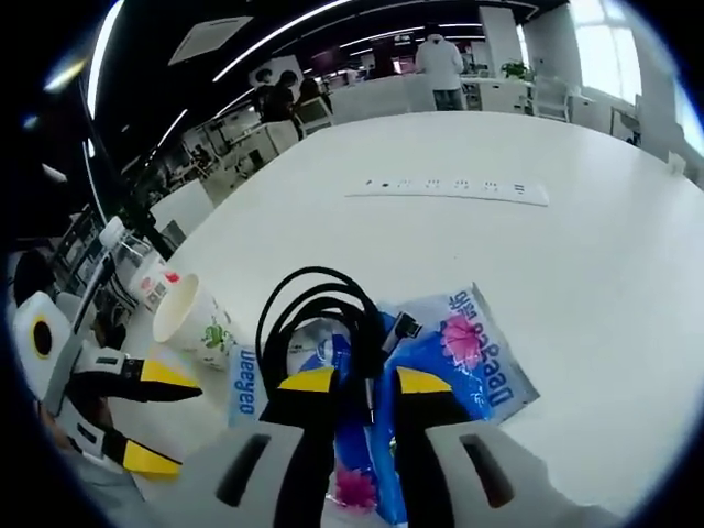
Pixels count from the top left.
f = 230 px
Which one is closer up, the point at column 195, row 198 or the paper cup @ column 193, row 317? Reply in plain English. Pretty sure it's the paper cup @ column 193, row 317.
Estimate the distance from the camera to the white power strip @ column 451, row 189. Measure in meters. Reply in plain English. I'd estimate 0.287 m.
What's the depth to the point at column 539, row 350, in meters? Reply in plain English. Close to 0.126 m.
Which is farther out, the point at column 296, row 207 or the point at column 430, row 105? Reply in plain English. My answer is the point at column 430, row 105.
